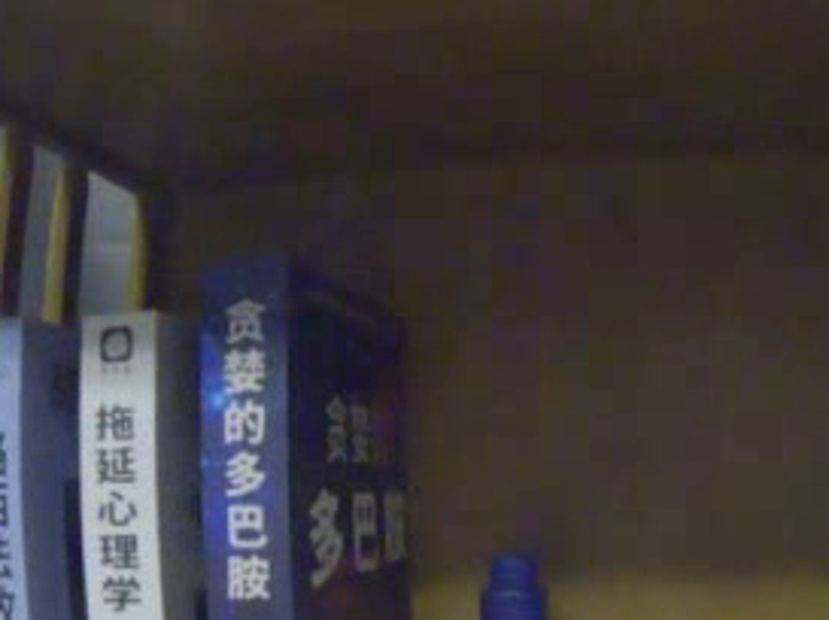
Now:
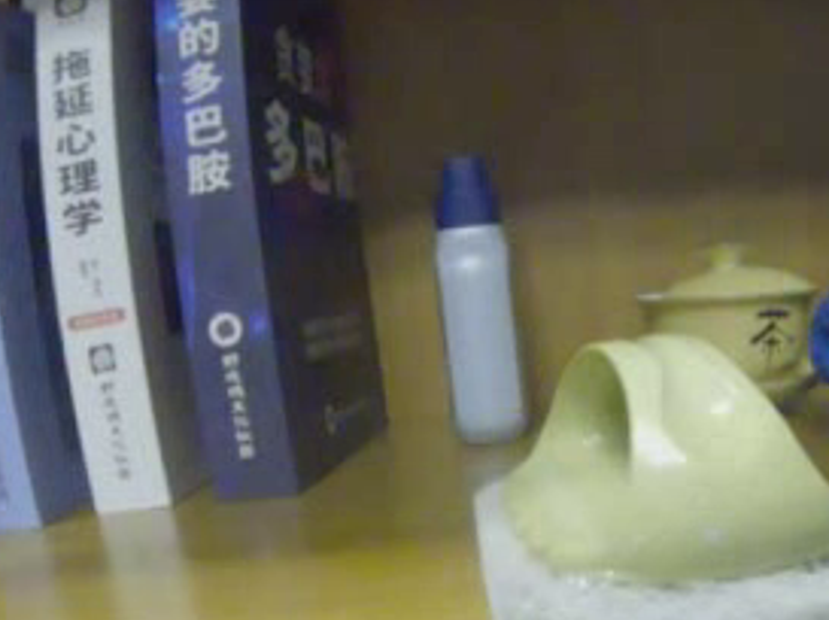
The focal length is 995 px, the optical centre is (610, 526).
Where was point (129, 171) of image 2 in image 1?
[169, 550]
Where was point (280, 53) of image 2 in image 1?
[332, 426]
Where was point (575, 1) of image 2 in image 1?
[649, 350]
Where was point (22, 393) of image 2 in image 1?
out of view
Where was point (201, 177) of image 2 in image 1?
[240, 582]
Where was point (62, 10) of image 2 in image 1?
[107, 354]
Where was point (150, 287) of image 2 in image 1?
out of view
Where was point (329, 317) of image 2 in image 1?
out of view
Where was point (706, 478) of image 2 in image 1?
out of view
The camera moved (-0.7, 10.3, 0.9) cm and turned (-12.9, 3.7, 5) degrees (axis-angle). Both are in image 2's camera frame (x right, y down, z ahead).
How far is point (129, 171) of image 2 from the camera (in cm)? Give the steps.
Match in image 1: (169, 550)
Lens distortion: too large to triangulate
Depth by eye ≈ 32.7 cm
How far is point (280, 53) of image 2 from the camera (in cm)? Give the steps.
Match in image 1: (332, 426)
Lens distortion: too large to triangulate
Depth by eye ≈ 35.5 cm
